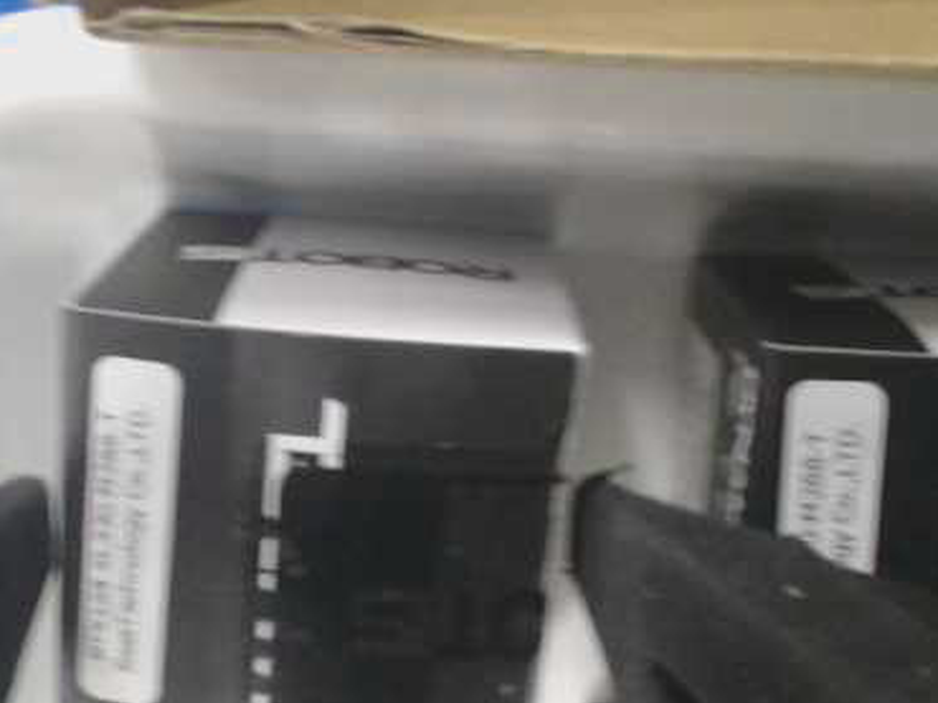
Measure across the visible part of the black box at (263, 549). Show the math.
Real size: about 4.5 cm
Opposite edges: (67, 531), (539, 576)
Apparent size = sqrt((539 - 67)^2 + (576 - 531)^2) = 474 px
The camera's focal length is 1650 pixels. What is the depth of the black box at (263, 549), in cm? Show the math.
Depth = focal length * real size / apparent size = 1650 * 4.5 / 474 = 15.7 cm
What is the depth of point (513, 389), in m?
0.149
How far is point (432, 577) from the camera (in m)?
0.154
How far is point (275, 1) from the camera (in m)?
0.145
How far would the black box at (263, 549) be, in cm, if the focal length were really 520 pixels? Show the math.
Depth = focal length * real size / apparent size = 520 * 4.5 / 474 = 4.9 cm
